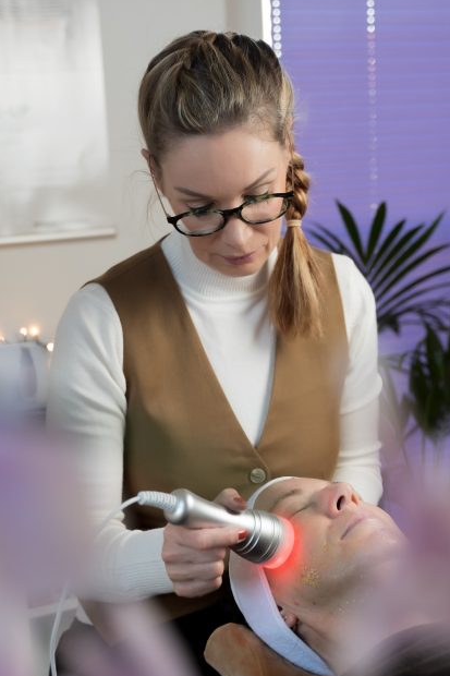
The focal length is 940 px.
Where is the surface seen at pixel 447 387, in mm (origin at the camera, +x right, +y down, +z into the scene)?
(460, 103, 1950)

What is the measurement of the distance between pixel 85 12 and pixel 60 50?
0.12 m

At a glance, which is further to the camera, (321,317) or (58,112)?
(58,112)

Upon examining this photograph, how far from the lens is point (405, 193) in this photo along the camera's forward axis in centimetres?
282

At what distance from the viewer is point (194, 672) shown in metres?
0.61

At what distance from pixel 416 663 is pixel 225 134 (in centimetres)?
49

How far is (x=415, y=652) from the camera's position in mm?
475

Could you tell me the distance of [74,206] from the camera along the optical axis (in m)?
2.47

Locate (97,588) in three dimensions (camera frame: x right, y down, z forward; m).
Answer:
(-0.07, 0.14, 0.52)

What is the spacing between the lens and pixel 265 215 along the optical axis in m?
0.85

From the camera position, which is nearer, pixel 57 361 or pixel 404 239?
pixel 57 361

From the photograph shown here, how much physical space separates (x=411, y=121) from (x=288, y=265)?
6.36ft

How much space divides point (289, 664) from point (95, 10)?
2.05 m

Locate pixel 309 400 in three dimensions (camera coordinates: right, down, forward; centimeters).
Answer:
(9, 7, 99)

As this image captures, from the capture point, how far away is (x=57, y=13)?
7.90 feet

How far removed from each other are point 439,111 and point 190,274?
2.02 meters

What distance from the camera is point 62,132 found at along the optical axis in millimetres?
2434

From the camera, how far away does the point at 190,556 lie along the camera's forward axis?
0.70 m

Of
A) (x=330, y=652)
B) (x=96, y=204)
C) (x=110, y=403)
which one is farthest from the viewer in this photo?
(x=96, y=204)

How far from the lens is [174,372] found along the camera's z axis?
94cm

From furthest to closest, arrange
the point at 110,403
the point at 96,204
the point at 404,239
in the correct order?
1. the point at 96,204
2. the point at 404,239
3. the point at 110,403

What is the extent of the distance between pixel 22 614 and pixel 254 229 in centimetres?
57
